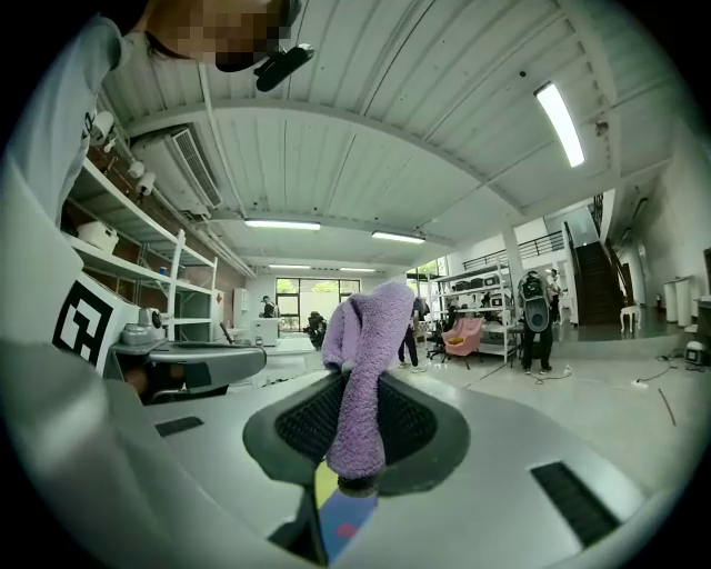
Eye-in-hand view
measured depth of the cloth at [361, 367] = 0.09 meters
farther object (the spot at [326, 200] | the spot at [316, 169]) = the spot at [326, 200]
nearer the camera, the spot at [402, 215] or the spot at [380, 275] = the spot at [402, 215]
distance from camera to the spot at [456, 200] = 2.59 meters
the spot at [390, 142] depth value = 1.43 meters
